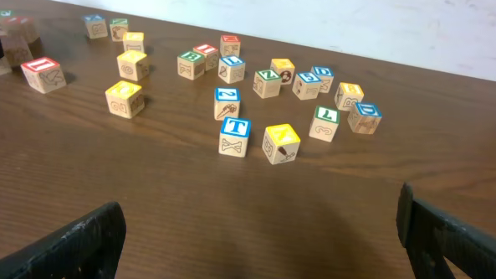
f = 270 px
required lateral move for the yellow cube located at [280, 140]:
Right.
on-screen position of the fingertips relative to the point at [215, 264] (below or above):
Above.
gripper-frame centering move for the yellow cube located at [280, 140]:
2 centimetres to the right / 6 centimetres down.
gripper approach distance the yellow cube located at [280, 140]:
18 centimetres.
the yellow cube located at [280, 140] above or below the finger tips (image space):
Above.
